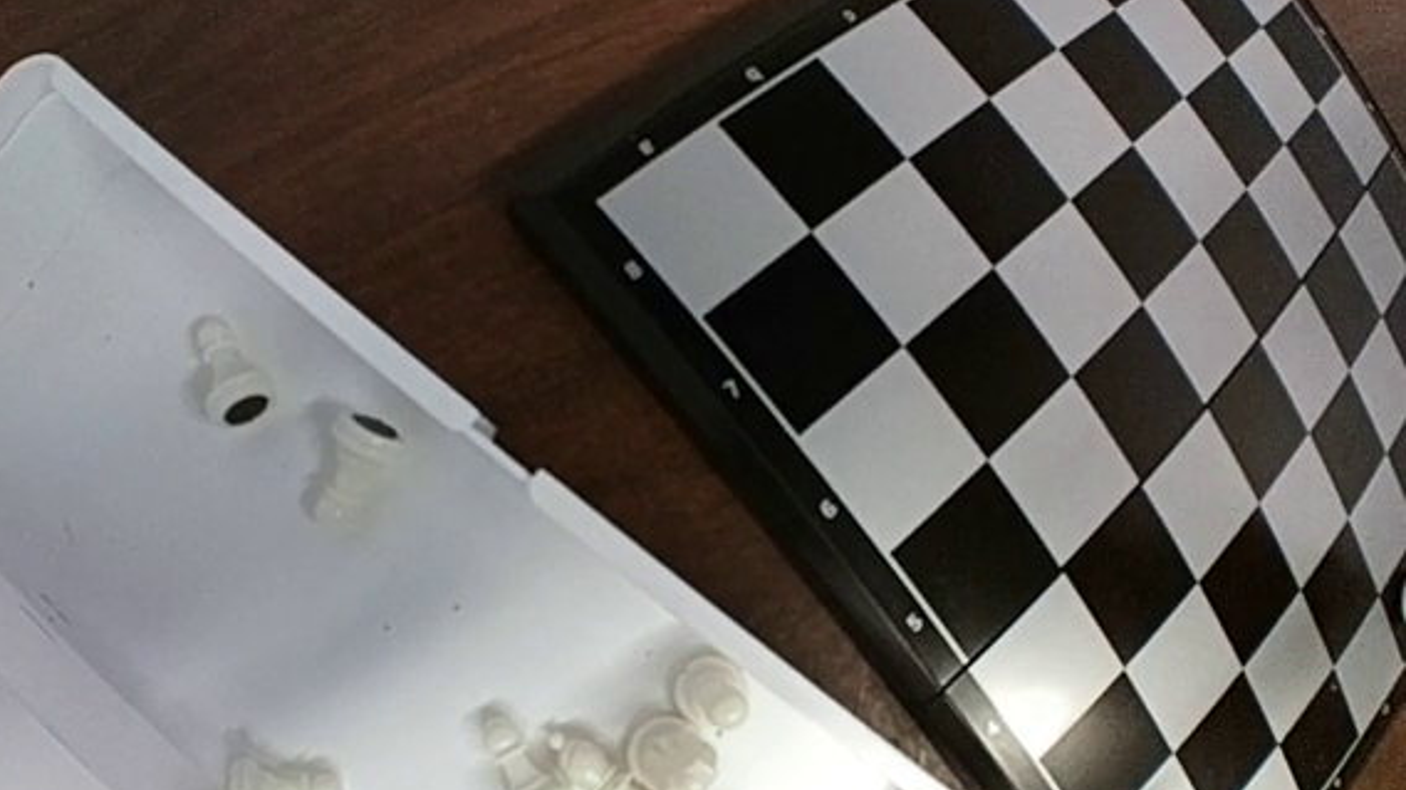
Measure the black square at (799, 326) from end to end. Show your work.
Actual size ≈ 3.1 cm
Opposite edges: (757, 275), (850, 389)
Apparent size = √((850 - 757)² + (389 - 275)²) = 147 px
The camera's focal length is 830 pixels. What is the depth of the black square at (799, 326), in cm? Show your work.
Distance = focal length · actual size / apparent size = 830 · 3.1 / 147 = 17.5 cm
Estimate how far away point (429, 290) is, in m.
0.18
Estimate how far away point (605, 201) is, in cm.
16.5
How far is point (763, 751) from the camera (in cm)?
18.1
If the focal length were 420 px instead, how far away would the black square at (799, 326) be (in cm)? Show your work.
Distance = focal length · actual size / apparent size = 420 · 3.1 / 147 = 8.9 cm
